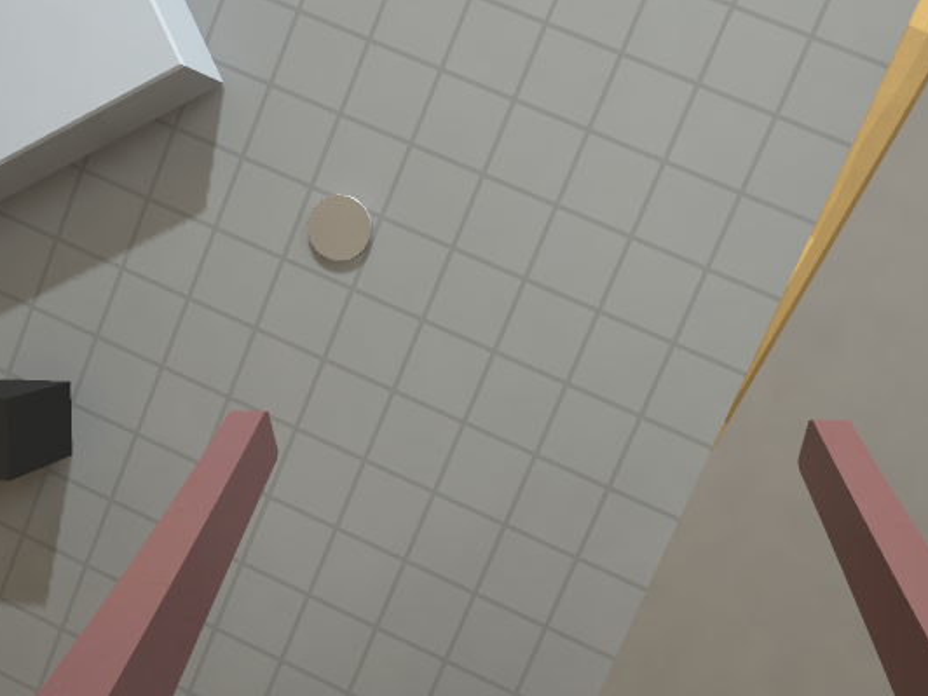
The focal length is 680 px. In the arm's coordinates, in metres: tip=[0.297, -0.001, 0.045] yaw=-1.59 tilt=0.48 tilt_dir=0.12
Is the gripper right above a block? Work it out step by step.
Block: at (13, 428)
Spot straight below the gripper: (550, 377)
Offset right in the picture ≈ -0.145 m
Offset up in the picture ≈ -0.014 m
Picture right, in the arm's axes = (cos(yaw), sin(yaw)) = (cos(-1.59), sin(-1.59)) = (-0.019, -1.000)
Picture up, in the arm's axes = (-sin(yaw), cos(yaw)) = (1.000, -0.019)
Move = offset right * picture right + offset up * picture up = -0.145 * (-0.019, -1.000) + (-0.014) * (1.000, -0.019) = (-0.011, 0.145) m
New position = tip + move = (0.297, -0.001) + (-0.011, 0.145) = (0.286, 0.144) m
Length of the move = sqrt((-0.011)^2 + 0.145^2) = 0.145 m
Lined up (within 0.02 m)? 0.145 >= 0.02, so no
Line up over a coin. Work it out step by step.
Coin: at (341, 227)
Spot straight below the gripper: (550, 377)
Offset right in the picture ≈ -0.060 m
Offset up in the picture ≈ 0.042 m
Picture right, in the arm's axes = (cos(yaw), sin(yaw)) = (cos(-1.59), sin(-1.59)) = (-0.019, -1.000)
Picture up, in the arm's axes = (-sin(yaw), cos(yaw)) = (1.000, -0.019)
Move = offset right * picture right + offset up * picture up = -0.060 * (-0.019, -1.000) + 0.042 * (1.000, -0.019) = (0.043, 0.059) m
New position = tip + move = (0.297, -0.001) + (0.043, 0.059) = (0.340, 0.058) m
Length of the move = sqrt(0.043^2 + 0.059^2) = 0.073 m
Lined up before the move (within 0.02 m)? 0.073 >= 0.02, so no
